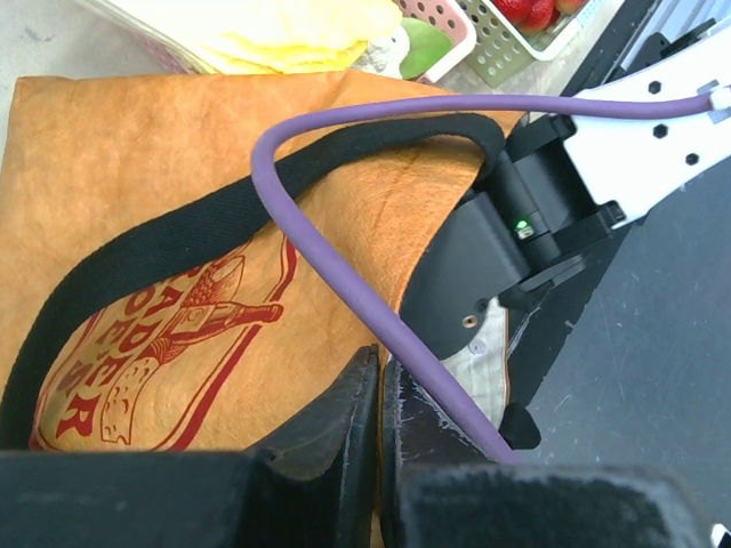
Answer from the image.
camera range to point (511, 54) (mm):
434
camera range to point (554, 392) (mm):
473
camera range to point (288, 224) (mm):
126
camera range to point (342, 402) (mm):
99
